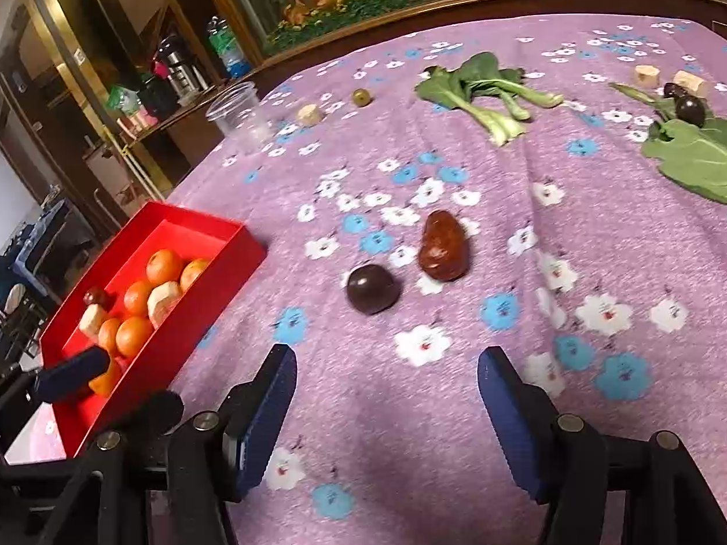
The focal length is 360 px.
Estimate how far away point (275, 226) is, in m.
0.29
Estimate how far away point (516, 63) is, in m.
0.37
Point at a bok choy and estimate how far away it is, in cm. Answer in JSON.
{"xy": [483, 89], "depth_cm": 32.7}
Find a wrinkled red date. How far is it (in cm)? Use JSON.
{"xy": [442, 245], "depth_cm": 18.1}
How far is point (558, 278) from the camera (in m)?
0.17
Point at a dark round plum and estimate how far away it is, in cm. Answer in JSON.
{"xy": [371, 288], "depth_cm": 18.1}
